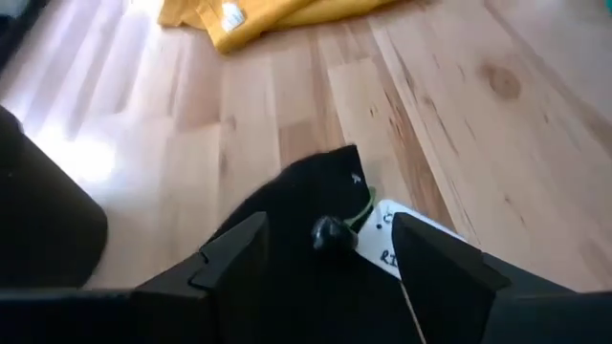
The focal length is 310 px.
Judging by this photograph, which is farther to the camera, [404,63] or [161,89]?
[161,89]

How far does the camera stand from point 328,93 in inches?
9.13

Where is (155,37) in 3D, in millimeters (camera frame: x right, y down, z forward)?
(-165, -148, 332)

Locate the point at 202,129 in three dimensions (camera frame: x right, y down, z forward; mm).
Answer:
(-82, -35, 240)

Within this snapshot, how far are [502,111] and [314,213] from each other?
13.4cm

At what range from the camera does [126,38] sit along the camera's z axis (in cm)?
34.5

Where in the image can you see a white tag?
(386, 239)

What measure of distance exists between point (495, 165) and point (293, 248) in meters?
0.122

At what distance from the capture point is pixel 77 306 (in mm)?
35

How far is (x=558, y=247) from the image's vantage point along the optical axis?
0.475ft

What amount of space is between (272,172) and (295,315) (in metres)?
0.091

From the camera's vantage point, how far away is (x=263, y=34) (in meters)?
0.291

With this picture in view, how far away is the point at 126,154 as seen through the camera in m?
0.243

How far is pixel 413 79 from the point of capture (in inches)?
8.69

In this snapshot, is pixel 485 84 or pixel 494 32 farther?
pixel 494 32

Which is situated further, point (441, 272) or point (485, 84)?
point (485, 84)

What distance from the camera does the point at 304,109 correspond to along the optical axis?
0.748 ft

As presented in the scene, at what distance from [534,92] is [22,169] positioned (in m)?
0.287
